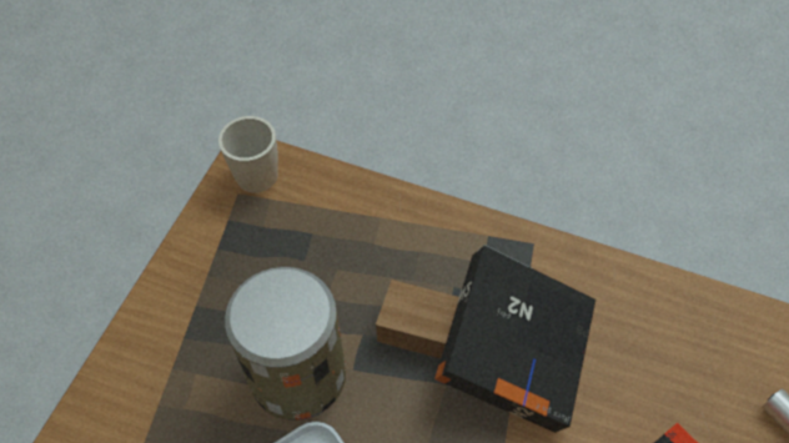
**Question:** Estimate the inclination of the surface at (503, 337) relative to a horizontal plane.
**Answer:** ~23°

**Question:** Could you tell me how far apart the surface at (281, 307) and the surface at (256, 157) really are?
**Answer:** ~181mm

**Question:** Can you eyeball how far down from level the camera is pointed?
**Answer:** ~57°

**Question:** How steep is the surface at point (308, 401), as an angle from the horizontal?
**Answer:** ~90°

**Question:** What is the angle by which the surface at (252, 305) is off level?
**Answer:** ~0°

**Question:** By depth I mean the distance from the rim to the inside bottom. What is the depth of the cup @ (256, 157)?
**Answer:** ~49mm

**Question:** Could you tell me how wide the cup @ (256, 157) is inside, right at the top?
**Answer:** ~42mm

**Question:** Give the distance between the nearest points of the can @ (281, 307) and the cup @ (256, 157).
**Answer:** ~138mm

